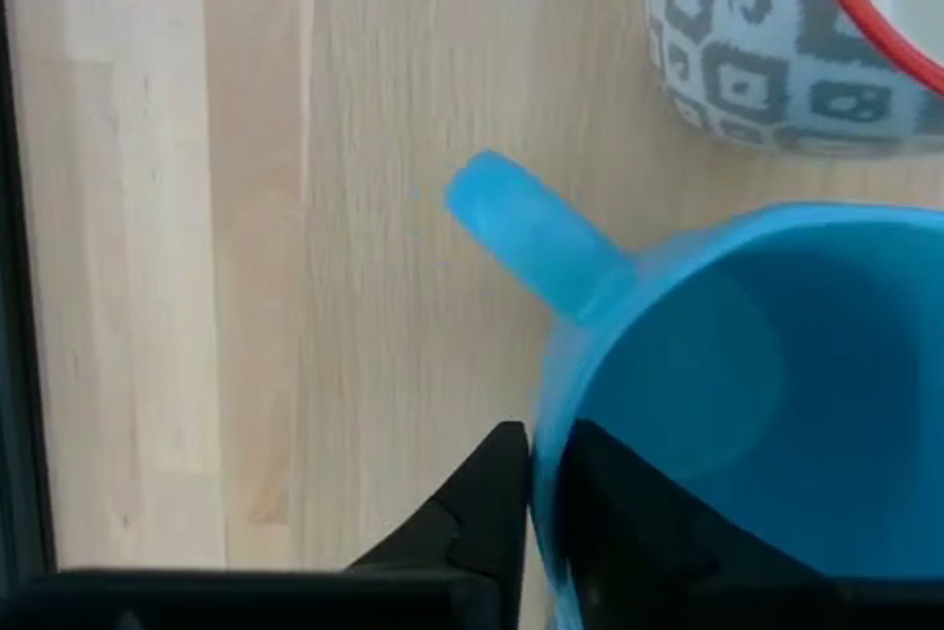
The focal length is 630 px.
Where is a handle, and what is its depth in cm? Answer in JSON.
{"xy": [541, 236], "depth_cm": 9.6}
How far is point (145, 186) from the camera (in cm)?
32.3
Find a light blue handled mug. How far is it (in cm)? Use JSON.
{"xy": [835, 357], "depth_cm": 14.5}
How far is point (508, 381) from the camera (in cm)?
18.8
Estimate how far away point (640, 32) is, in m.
0.170
